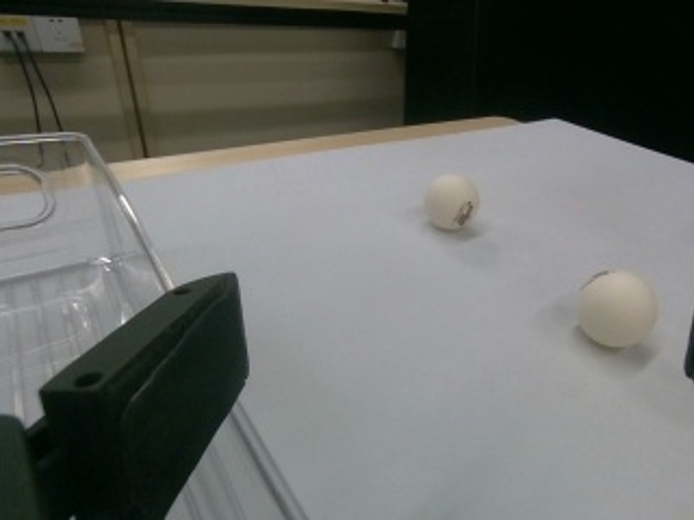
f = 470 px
[request] What's the grasp width for the white ball @ (619,302)?
[reply] Around 1.5 inches
[request] What distance separates the white ball @ (619,302) from the camera?
[reply] Around 9.0 inches
